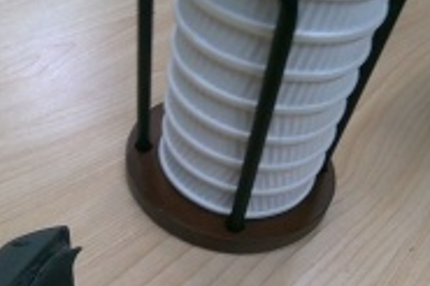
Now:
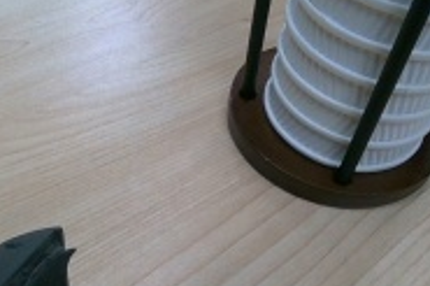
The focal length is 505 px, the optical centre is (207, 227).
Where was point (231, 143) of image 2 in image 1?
[128, 195]
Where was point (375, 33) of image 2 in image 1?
[242, 91]
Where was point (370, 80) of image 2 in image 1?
[244, 133]
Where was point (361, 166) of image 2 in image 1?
[251, 212]
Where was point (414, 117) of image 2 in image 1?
[297, 164]
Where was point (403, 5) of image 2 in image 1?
[261, 66]
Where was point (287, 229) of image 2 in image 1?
[182, 279]
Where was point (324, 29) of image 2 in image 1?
[197, 87]
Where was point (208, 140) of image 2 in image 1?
[105, 193]
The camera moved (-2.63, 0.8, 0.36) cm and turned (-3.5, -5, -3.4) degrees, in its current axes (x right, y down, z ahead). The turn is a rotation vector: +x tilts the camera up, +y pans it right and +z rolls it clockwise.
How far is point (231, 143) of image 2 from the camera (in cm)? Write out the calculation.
Same point in image 1: (128, 195)
Lens distortion: small
Corrected for the turn = (128, 195) rotated by (3.5, 5, 3.4) degrees = (175, 161)
Disparity in x = 175 - 231 = -56 px
Pixels from centre = 175 - 207 = -32 px
Depth = (focal length * move right - pixels from centre * move ahead) / disparity = (505 * (-2.63) - (-32) * 0.36) / (-56) = (-1328.15 - (-11.52)) / (-56) = -1316.63 / (-56) = 23.5 cm
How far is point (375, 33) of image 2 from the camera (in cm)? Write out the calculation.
Same point in image 1: (242, 91)
Lens distortion: small
Corrected for the turn = (242, 91) rotated by (3.5, 5, 3.4) degrees = (297, 59)
Disparity in x = 297 - 375 = -78 px
Pixels from centre = 297 - 207 = 90 px
Depth = (focal length * move right - pixels from centre * move ahead) / disparity = (505 * (-2.63) - 90 * 0.36) / (-78) = (-1328.15 - 32.4) / (-78) = -1360.55 / (-78) = 17.4 cm
